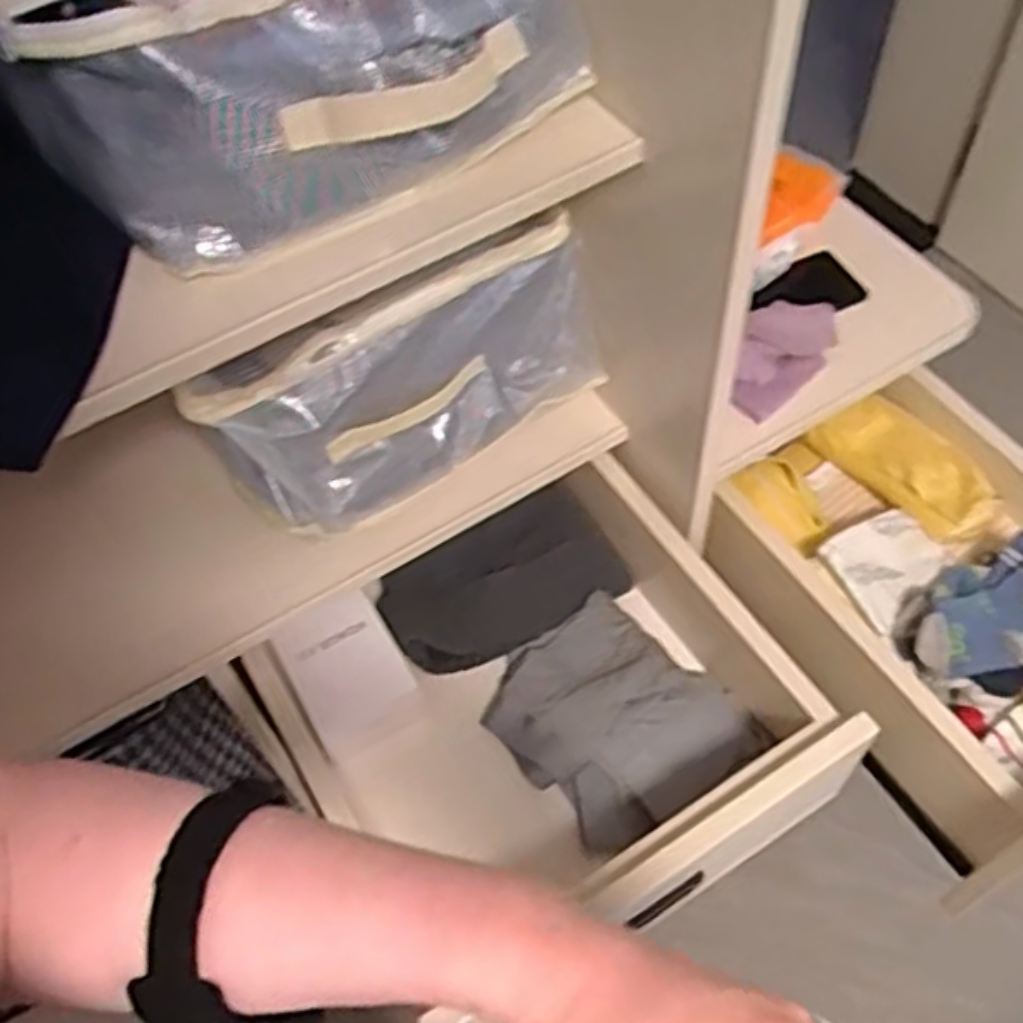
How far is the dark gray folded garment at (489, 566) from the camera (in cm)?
96.1
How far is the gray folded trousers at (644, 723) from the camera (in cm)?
91.5
